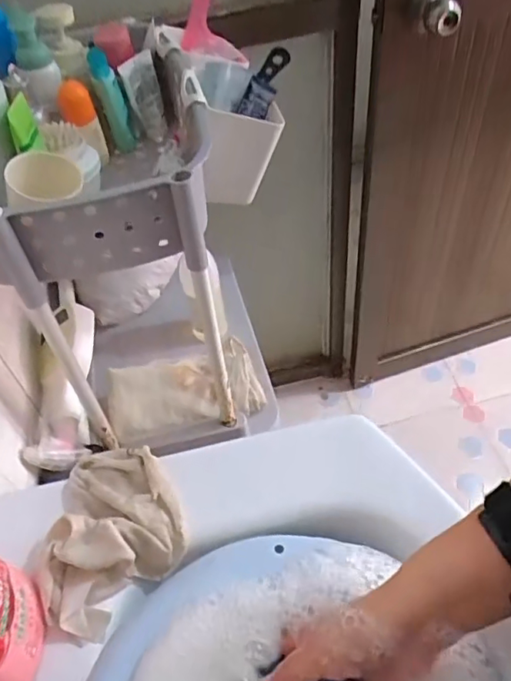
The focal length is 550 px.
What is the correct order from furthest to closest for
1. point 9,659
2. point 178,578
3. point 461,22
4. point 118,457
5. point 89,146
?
1. point 461,22
2. point 89,146
3. point 118,457
4. point 178,578
5. point 9,659

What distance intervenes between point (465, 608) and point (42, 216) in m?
0.460

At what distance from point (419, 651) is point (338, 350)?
3.895 feet

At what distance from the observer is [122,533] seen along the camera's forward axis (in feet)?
1.431

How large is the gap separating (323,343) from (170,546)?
1084 mm

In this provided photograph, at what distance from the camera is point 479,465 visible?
1.388 m

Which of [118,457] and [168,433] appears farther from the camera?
[168,433]

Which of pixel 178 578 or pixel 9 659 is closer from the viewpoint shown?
pixel 9 659

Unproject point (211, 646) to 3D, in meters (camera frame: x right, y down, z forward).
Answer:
(-0.032, 0.224, 0.400)

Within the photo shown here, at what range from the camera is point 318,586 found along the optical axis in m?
0.417

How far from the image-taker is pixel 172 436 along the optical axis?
81.7cm

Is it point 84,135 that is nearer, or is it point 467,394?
point 84,135

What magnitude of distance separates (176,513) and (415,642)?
211 millimetres

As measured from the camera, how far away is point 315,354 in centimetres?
150.8

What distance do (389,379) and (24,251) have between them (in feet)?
3.825

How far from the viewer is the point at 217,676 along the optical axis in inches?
15.43

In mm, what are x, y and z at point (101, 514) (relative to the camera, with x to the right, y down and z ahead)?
(-130, 148, 465)

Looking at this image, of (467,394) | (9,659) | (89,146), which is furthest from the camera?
(467,394)

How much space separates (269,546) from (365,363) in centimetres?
108.7

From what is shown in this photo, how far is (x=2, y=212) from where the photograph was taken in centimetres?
48.5

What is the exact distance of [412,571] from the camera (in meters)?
0.355

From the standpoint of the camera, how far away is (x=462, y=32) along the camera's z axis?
78.8 cm

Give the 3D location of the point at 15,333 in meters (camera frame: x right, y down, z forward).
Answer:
(-0.321, -0.009, 0.733)
